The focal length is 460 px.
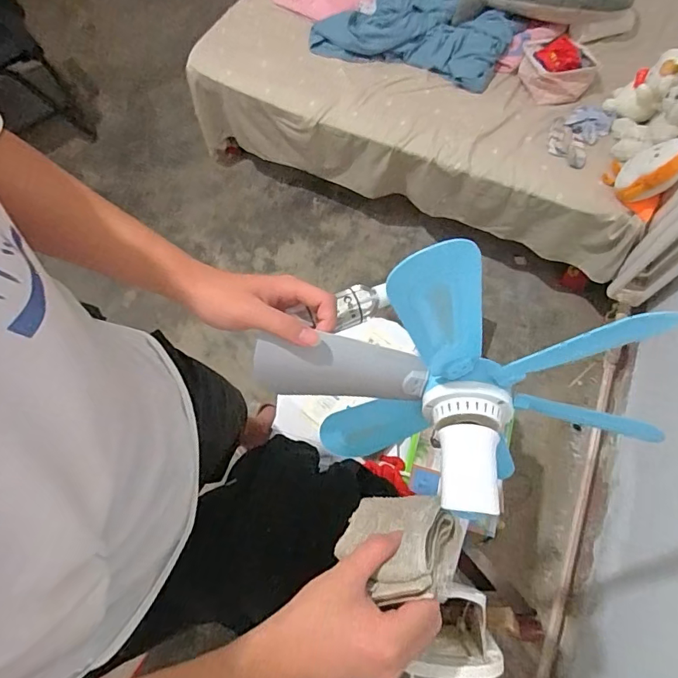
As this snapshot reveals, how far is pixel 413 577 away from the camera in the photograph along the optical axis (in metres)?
0.387

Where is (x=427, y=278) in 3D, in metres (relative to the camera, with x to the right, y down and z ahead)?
(0.063, -0.044, 0.312)

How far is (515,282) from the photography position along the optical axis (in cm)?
153.9

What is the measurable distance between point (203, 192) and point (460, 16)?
1.114 m

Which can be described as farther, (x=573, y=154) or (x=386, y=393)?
(x=573, y=154)

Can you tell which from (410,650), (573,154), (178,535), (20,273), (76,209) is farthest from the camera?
(573,154)

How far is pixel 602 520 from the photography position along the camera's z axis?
1130 millimetres

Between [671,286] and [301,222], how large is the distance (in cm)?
122.6

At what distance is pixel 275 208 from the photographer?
1.768m

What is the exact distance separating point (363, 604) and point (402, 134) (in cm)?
119.7

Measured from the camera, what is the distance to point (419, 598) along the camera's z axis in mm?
375

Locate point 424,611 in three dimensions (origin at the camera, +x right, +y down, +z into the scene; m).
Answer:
(0.067, 0.201, 0.370)

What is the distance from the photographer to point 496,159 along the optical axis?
119.2 cm

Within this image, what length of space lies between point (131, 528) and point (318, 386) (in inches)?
8.05

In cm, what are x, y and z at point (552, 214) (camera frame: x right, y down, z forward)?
(59.2, -34.8, 118.3)

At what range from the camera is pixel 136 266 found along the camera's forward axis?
0.414 metres

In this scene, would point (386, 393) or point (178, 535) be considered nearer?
point (386, 393)

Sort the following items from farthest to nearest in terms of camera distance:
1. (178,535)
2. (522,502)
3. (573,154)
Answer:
(522,502)
(573,154)
(178,535)

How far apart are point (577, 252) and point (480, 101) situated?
52.6 cm

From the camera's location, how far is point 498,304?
5.095 ft

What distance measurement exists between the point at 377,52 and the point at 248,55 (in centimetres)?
39.7

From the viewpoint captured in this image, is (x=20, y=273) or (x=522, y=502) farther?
(x=522, y=502)

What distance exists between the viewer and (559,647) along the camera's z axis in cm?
109.1
